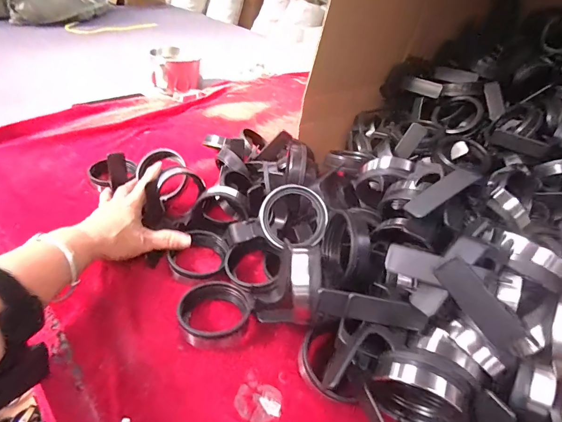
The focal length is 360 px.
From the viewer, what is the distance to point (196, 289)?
0.36 m

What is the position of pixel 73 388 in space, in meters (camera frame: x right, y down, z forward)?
(-0.177, 0.150, 0.290)

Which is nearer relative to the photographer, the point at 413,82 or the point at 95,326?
the point at 95,326

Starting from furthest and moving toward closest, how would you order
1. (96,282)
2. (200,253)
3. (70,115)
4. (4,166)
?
(70,115) > (4,166) > (200,253) > (96,282)

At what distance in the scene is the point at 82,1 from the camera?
128.7cm

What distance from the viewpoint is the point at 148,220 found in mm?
411

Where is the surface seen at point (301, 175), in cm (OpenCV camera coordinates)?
(2.4, -4.4, 44.6)

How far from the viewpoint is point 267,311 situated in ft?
1.14

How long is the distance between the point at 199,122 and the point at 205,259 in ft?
1.34

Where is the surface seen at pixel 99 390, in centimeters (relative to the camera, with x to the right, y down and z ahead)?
(-15.6, 15.3, 29.3)

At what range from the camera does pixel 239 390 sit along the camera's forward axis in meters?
0.31

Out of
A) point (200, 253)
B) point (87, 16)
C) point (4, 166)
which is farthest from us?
point (87, 16)

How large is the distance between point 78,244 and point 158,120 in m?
0.44

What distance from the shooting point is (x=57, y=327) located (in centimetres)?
33.1

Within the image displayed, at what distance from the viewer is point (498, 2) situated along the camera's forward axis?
0.69 metres

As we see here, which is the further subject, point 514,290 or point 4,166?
point 4,166

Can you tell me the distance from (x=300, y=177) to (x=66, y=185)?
0.35 m

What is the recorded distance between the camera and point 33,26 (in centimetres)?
121.3

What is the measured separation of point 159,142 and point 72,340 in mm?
407

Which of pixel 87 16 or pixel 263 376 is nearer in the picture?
pixel 263 376

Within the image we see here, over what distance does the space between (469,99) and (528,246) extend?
1.180ft

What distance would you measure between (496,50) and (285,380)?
2.170 feet

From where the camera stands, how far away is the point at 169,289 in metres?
0.39
